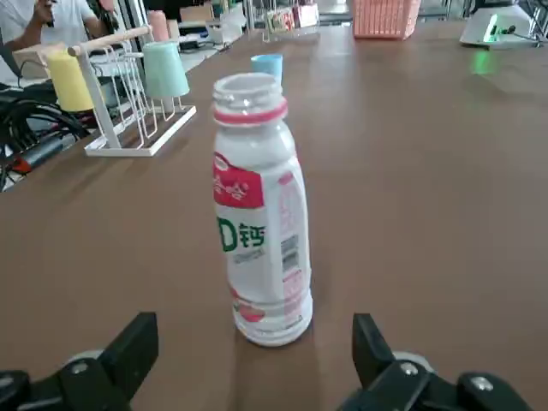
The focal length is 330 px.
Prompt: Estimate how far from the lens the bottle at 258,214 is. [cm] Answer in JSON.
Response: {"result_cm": 19.6}

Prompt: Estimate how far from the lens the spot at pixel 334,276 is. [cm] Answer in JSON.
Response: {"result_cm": 32.4}

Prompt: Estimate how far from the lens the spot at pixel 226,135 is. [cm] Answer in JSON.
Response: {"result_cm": 18.3}

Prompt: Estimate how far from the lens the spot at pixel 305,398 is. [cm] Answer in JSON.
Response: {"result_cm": 23.2}

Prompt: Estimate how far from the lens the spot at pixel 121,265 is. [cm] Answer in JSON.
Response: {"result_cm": 35.6}

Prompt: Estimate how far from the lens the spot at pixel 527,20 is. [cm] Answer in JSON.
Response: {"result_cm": 106.2}

